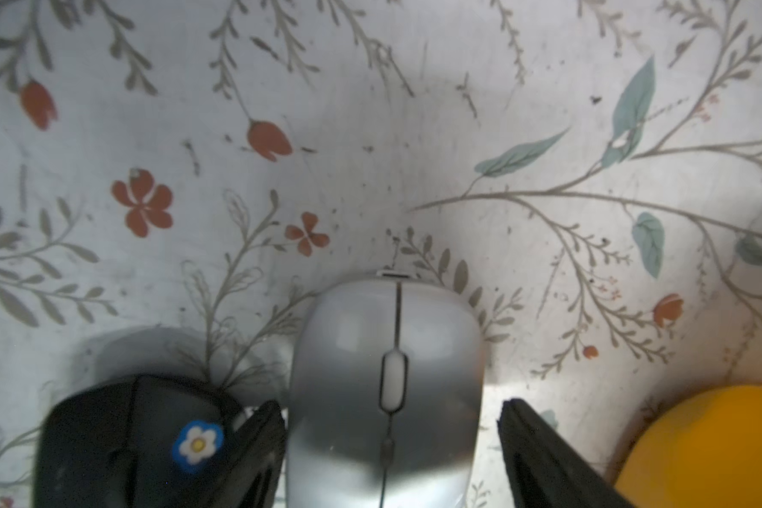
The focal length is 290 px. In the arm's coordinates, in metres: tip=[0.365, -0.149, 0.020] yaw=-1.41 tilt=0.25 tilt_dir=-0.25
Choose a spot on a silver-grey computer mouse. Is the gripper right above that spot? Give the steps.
Silver-grey computer mouse: at (388, 355)
Spot straight below the gripper: (389, 414)
Error right in the picture ~ -0.002 m
Error up in the picture ~ 0.030 m
Picture right, in the arm's axes = (cos(yaw), sin(yaw)) = (cos(-1.41), sin(-1.41)) = (0.160, -0.987)
Picture up, in the arm's axes = (-sin(yaw), cos(yaw)) = (0.987, 0.160)
Move = error right * picture right + error up * picture up = -0.002 * (0.160, -0.987) + 0.030 * (0.987, 0.160) = (0.029, 0.007) m
Target = tip + move = (0.365, -0.149) + (0.029, 0.007) = (0.394, -0.142) m
Length of the move = sqrt(0.029**2 + 0.007**2) = 0.030 m
Lined up (within 0.02 m)? 0.030 >= 0.02, so no
